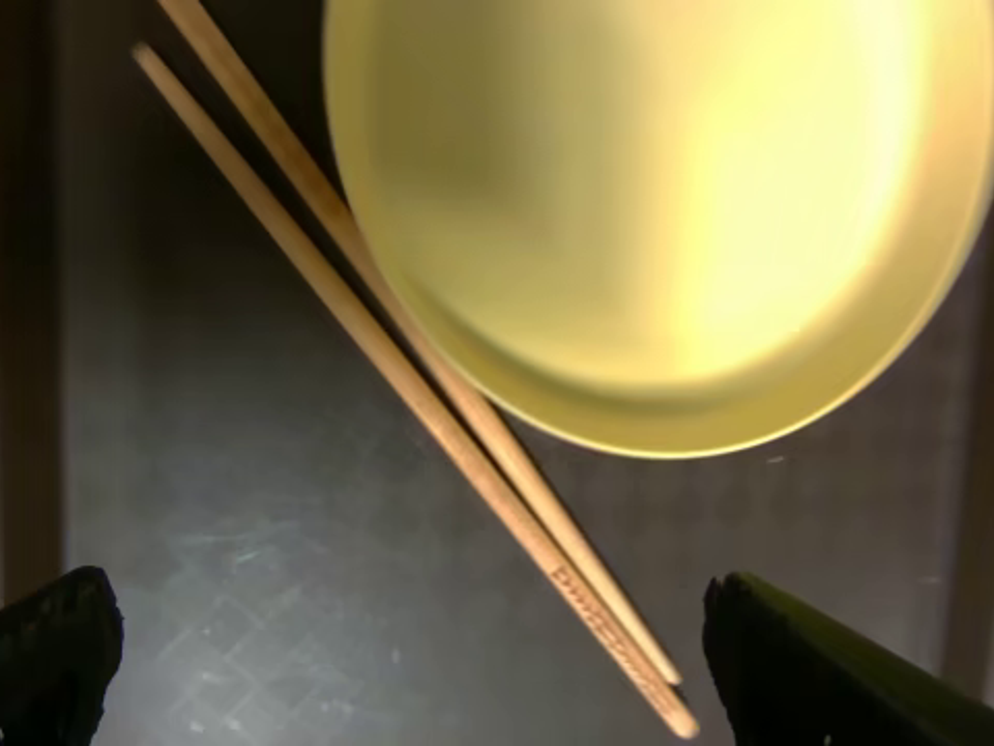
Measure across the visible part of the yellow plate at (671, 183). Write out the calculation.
Real size ≈ 17.0 cm
Opposite edges: (363, 228), (976, 228)
Size in pixels = 976 - 363 = 613 px
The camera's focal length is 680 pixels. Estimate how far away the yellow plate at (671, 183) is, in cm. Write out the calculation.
Depth = focal length × real size / size in pixels = 680 × 17.0 / 613 = 18.9 cm
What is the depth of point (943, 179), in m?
0.191
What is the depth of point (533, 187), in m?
0.182
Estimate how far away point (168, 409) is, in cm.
16.9
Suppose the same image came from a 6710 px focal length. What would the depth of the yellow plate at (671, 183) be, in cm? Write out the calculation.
Depth = focal length × real size / size in pixels = 6710 × 17.0 / 613 = 186.1 cm
